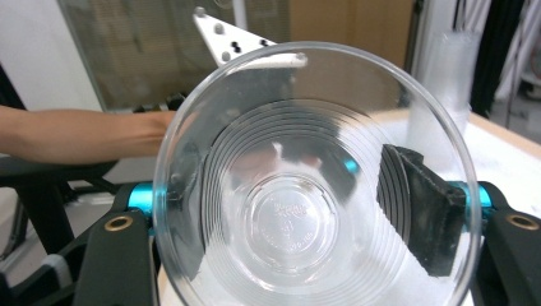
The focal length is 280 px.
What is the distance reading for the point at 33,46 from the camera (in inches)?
86.56

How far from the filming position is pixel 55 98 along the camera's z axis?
7.901 feet

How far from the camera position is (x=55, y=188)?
46.1 centimetres

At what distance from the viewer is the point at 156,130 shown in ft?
1.213

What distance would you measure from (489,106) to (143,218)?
156.9cm

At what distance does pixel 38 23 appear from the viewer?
2.144 metres

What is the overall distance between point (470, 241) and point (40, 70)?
9.976 ft

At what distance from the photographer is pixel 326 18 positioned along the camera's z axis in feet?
5.386

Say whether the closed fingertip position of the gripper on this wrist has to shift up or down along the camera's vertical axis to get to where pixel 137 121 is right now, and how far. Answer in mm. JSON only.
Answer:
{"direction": "up", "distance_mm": 48}

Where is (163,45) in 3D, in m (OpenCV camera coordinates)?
(-0.922, -0.931, 2.395)

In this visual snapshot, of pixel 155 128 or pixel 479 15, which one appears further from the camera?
pixel 479 15

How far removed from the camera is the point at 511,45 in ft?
3.674

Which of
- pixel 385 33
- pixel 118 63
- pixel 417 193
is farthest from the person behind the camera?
pixel 118 63

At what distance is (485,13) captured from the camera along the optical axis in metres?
1.149

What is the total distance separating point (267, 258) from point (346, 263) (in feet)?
0.108

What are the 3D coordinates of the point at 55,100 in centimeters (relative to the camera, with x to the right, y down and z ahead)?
(-188.3, -46.0, 241.1)

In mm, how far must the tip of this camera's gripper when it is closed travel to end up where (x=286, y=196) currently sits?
22

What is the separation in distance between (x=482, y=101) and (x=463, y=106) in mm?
1146

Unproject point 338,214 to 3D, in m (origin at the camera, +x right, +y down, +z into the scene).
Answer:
(0.031, 0.028, 0.126)

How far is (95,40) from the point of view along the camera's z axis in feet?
7.547

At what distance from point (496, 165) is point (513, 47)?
44.26 inches

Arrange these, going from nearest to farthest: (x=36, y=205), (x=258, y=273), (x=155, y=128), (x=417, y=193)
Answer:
(x=417, y=193) → (x=258, y=273) → (x=155, y=128) → (x=36, y=205)

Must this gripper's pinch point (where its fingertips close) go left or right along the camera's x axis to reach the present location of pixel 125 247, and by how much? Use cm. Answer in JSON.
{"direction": "left", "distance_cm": 4.0}

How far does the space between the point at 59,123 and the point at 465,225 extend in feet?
1.523

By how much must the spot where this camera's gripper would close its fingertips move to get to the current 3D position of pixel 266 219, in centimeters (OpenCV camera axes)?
(-1.1, 2.3, 1.0)

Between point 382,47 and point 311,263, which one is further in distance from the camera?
point 382,47

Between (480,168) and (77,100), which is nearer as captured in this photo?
(480,168)
